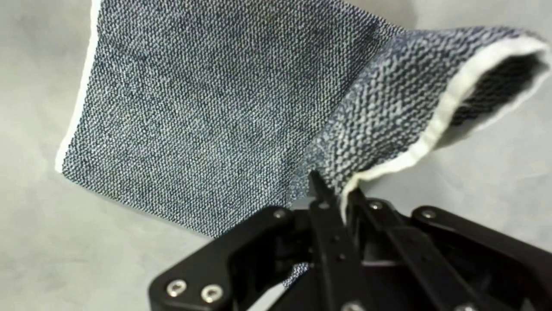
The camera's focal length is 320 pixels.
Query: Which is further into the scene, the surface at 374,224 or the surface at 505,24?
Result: the surface at 505,24
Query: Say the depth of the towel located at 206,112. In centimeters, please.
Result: 28.3cm
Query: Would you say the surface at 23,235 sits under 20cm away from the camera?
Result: no
